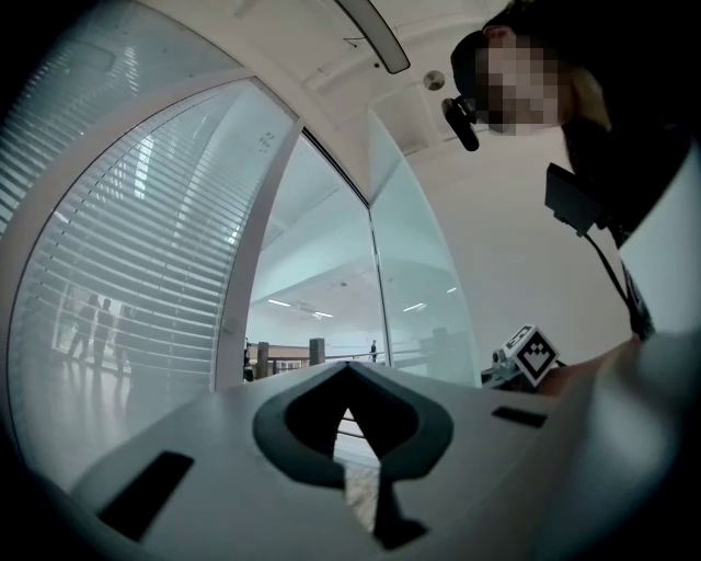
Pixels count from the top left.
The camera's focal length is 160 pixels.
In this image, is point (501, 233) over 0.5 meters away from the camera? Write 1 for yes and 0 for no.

1

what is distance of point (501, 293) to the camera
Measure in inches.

Point (501, 293) lies at roughly 35.7 inches from the camera.

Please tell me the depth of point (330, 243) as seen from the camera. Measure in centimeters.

Looking through the camera, point (330, 243) is about 239.1 centimeters away.

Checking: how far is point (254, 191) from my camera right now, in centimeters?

Measured from the camera, point (254, 191) is 42.8 centimeters away.

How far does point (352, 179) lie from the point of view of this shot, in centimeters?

The distance between the lens and point (352, 179) is 123.7 centimeters.

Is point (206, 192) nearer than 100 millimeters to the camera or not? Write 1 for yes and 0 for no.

0

